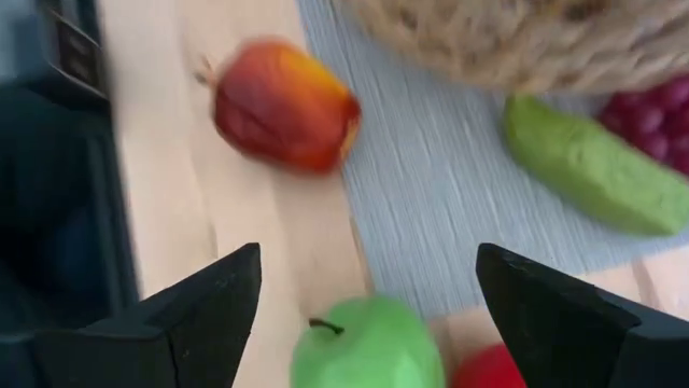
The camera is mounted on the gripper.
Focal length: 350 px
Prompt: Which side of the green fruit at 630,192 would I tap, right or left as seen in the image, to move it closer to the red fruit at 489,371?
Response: right

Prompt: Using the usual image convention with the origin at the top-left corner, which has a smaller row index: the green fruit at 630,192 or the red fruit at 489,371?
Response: the green fruit

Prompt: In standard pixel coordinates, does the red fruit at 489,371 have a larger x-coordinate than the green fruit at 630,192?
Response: no

